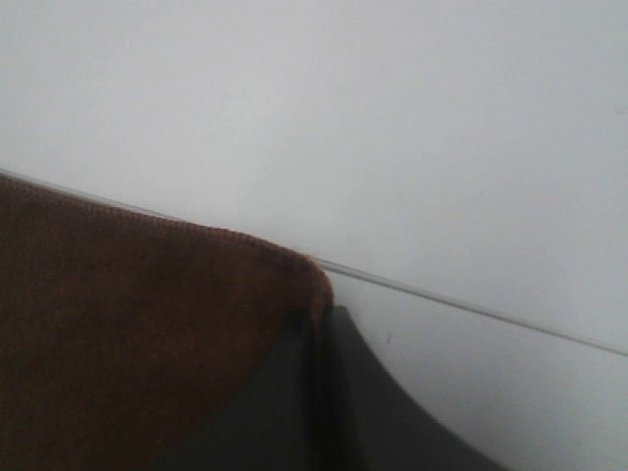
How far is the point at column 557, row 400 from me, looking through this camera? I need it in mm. 149 mm, roughly.
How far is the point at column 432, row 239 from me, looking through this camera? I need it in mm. 177 mm, roughly.
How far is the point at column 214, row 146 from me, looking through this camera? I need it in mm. 195 mm, roughly.
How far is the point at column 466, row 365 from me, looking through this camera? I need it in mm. 152 mm, roughly.
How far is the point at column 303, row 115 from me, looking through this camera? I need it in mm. 207 mm, roughly.
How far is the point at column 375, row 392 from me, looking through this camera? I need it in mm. 81 mm, roughly.
